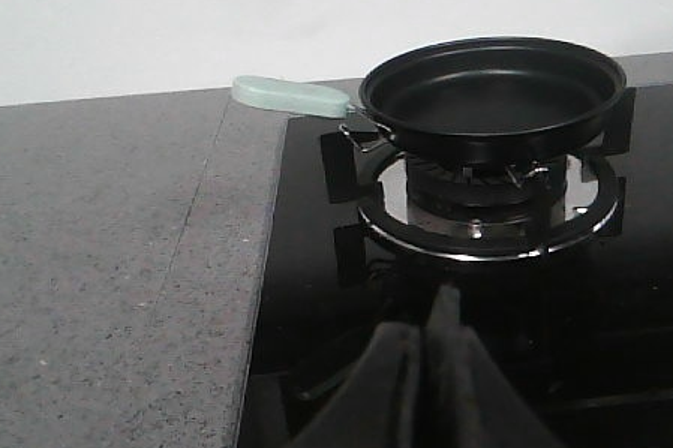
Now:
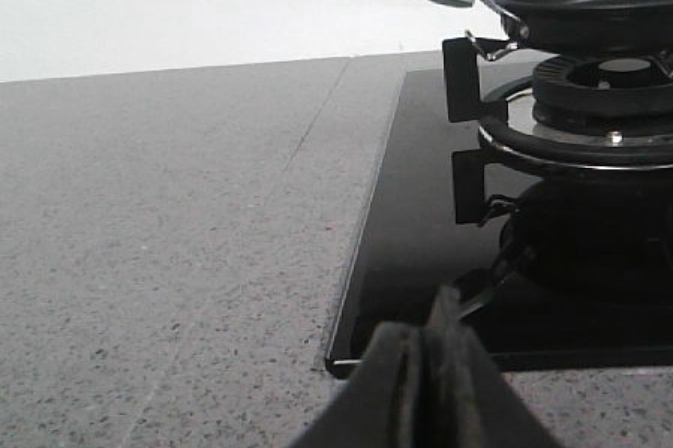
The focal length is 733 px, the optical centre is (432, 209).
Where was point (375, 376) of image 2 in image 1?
on the gripper
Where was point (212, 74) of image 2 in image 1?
[88, 111]
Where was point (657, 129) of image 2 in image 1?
[511, 214]
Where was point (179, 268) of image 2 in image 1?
[81, 390]
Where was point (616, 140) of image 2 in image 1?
[476, 228]
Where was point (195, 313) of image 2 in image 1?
[103, 447]
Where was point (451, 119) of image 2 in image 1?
[331, 200]
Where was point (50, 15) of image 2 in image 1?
out of view
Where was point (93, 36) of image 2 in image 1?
out of view
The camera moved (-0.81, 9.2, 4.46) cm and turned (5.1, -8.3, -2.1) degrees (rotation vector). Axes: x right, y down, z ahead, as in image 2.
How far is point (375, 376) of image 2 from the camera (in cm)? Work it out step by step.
Same point in image 1: it moves with the camera, so can't triangulate
Depth ~ 10.1 cm
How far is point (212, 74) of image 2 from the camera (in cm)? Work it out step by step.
Same point in image 1: (88, 111)
Lens distortion: small
Corrected for the turn = (88, 111) rotated by (-5.1, 8.3, 2.1) degrees = (215, 170)
Shift in y = 170 - 74 = 96 px
Pixels from centre = 170 - 209 = -39 px
Depth = (focal length * move down - pixels from centre * move ahead) / shift = (733 * 9.2 - (-39) * 4.46) / 96 = (6743.6 - (-173.94)) / 96 = 6917.54 / 96 = 72.1 cm
